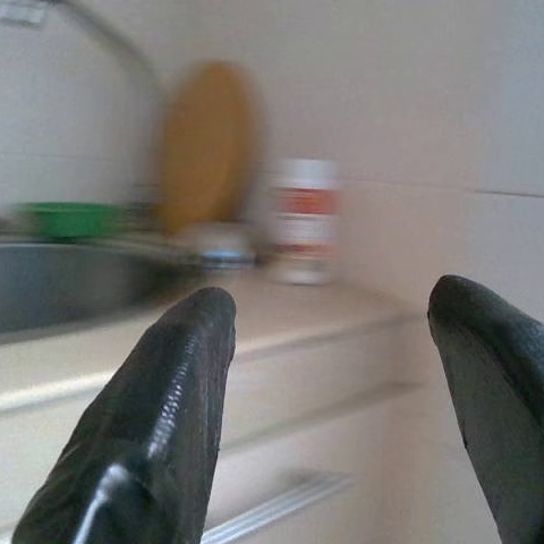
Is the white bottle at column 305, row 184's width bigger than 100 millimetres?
No

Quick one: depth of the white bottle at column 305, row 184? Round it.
The white bottle at column 305, row 184 appears at a camera distance of 49 centimetres.

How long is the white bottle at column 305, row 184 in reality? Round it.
End to end, the white bottle at column 305, row 184 spans about 13 centimetres.

